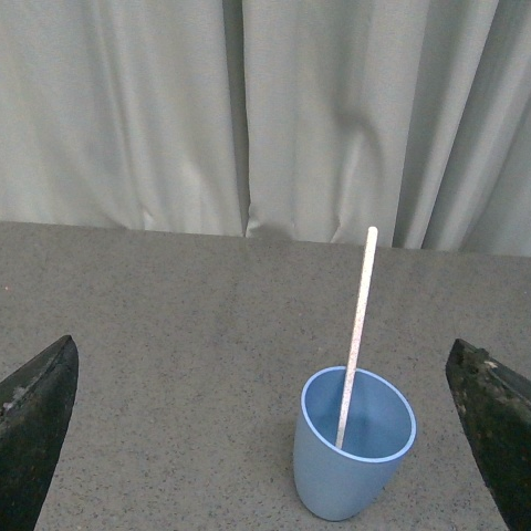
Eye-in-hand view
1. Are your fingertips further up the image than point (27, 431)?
yes
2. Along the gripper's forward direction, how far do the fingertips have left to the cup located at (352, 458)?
around 0.102 meters
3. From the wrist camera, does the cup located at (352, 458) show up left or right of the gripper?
right
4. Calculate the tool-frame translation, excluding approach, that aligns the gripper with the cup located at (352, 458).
0.075 meters right / 0.169 meters down
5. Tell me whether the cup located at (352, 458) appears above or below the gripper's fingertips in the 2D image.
below
